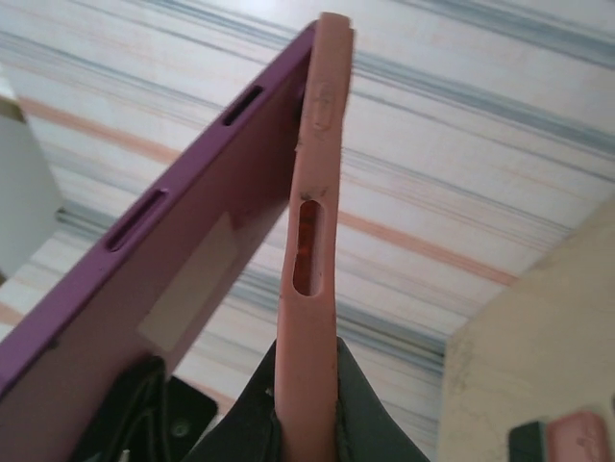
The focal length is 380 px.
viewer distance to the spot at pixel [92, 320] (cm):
7
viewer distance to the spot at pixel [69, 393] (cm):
8
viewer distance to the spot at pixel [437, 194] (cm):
55
